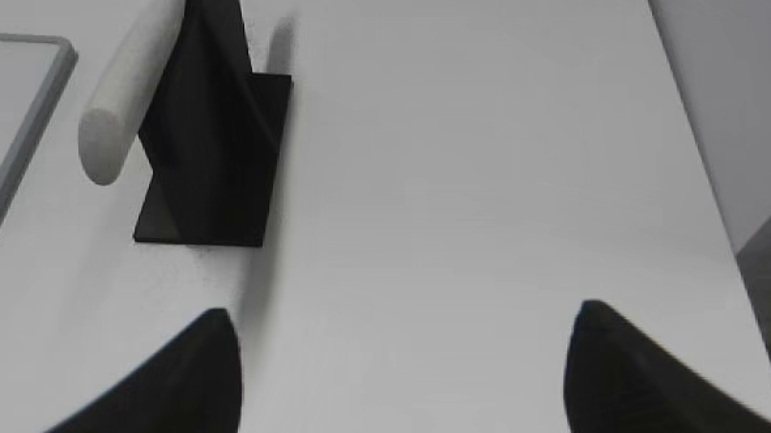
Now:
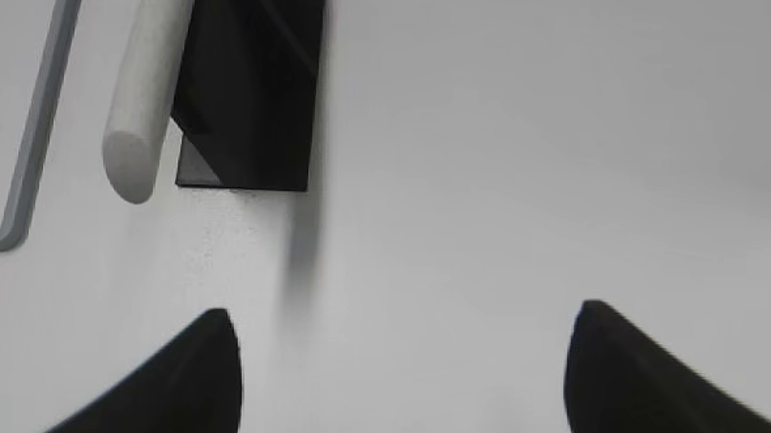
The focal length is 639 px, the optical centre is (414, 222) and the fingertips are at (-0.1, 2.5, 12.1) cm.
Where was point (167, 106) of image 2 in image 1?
[144, 104]
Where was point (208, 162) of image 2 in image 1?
[170, 208]
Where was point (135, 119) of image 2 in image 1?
[113, 101]
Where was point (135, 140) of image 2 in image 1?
[111, 117]
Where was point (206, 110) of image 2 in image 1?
[179, 144]
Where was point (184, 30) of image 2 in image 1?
[165, 58]
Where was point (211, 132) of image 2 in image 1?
[179, 168]
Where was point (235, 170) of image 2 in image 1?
[195, 221]
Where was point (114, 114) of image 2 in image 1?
[95, 96]
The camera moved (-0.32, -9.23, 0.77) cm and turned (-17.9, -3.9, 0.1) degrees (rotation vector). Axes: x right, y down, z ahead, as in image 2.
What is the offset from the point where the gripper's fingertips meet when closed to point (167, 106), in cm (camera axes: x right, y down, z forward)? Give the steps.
In image 1: (144, 104)
Lens distortion: small
Without the rotation = (144, 104) rotated by (17.9, 3.9, -0.1) degrees = (166, -116)
Shift in y = -116 - 106 = -222 px
Pixels from centre = -116 - 222 = -338 px
Depth = (focal length * move down - pixels from centre * move ahead) / shift = (639 * (-9.23) - (-338) * 0.77) / (-222) = (-5897.97 - (-260.26)) / (-222) = -5637.71 / (-222) = 25.4 cm
Right of the camera = (x - centre x) * depth / focal length = (167 - 414) * 25.4 / 639 = -9.8 cm
Down from the camera = (y - centre y) * depth / focal length = (106 - 222) * 25.4 / 639 = -4.6 cm
From the fingertips = (right, down, depth) - fingertips = (-9.8, -4.6, 25.4) - (-0.1, 2.5, 12.1) = (-9.7, -7.1, 13.3) cm
If I closed now, would that point be between the fingertips? no
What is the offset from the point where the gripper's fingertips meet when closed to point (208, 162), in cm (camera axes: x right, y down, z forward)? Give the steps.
In image 1: (170, 208)
Lens distortion: small
Without the rotation = (170, 208) rotated by (17.9, 3.9, -0.1) degrees = (206, 3)
Shift in y = 3 - 162 = -159 px
Pixels from centre = 3 - 222 = -219 px
Depth = (focal length * move down - pixels from centre * move ahead) / shift = (639 * (-9.23) - (-219) * 0.77) / (-159) = (-5897.97 - (-168.63)) / (-159) = -5729.34 / (-159) = 36.0 cm
Right of the camera = (x - centre x) * depth / focal length = (208 - 414) * 36.0 / 639 = -11.6 cm
Down from the camera = (y - centre y) * depth / focal length = (162 - 222) * 36.0 / 639 = -3.4 cm
From the fingertips = (right, down, depth) - fingertips = (-11.6, -3.4, 36.0) - (-0.1, 2.5, 12.1) = (-11.5, -5.9, 23.9) cm
If I closed now, would that point be between the fingertips? no
